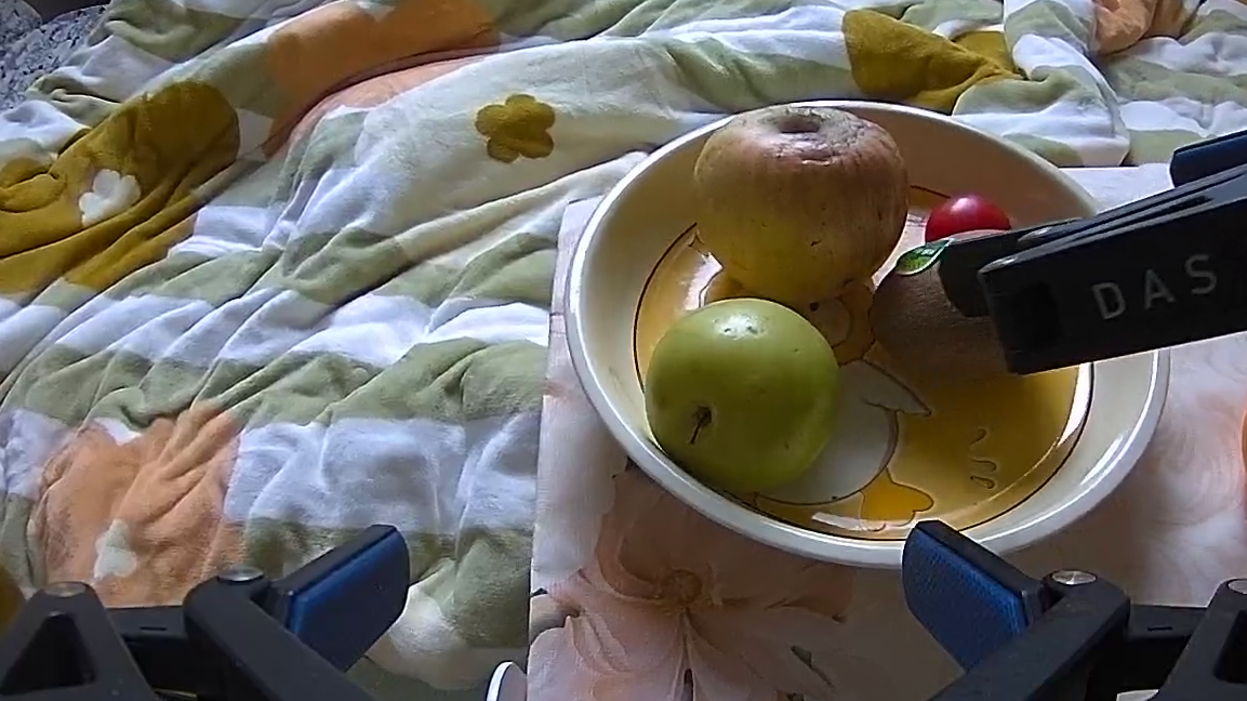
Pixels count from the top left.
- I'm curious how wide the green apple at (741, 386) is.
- 5.1 cm
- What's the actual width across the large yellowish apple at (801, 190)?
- 6.7 cm
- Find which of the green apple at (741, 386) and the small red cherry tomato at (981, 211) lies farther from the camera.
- the small red cherry tomato
